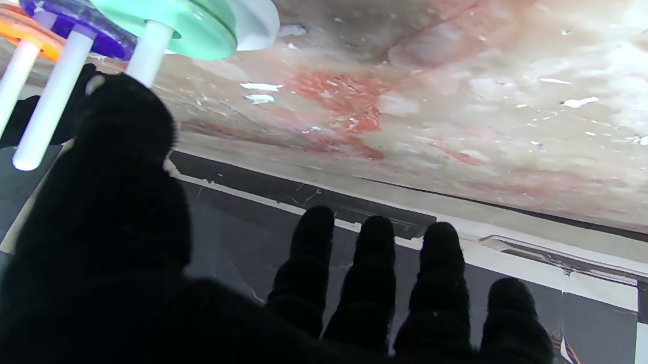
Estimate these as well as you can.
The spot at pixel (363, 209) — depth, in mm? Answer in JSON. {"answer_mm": 570}
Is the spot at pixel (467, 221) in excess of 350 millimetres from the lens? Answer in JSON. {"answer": true}
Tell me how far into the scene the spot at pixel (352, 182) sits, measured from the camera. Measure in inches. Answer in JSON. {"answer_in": 23.5}
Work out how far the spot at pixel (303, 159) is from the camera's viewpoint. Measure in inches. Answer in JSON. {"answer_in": 21.9}
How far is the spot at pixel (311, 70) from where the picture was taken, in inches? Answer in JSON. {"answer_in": 8.1}
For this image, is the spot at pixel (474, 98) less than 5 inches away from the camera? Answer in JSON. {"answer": false}
